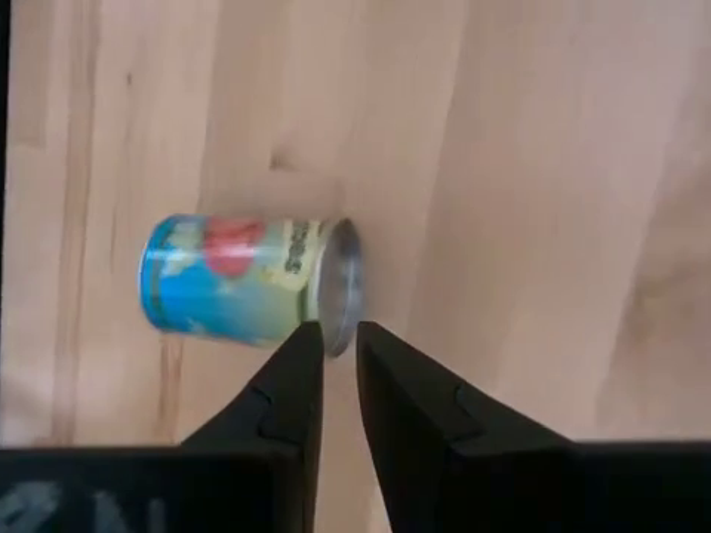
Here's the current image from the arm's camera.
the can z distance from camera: 22.2 cm.
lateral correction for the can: Left.
